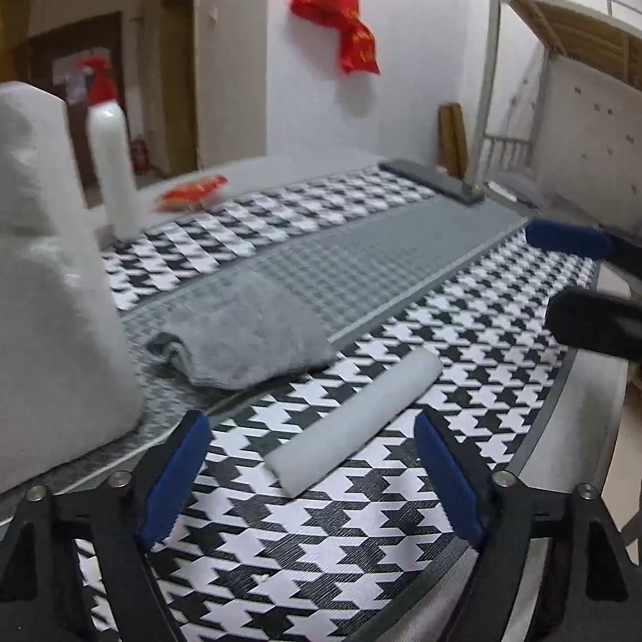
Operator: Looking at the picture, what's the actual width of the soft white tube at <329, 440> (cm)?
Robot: About 2.1 centimetres
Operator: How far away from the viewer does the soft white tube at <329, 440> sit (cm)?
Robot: About 13.7 centimetres
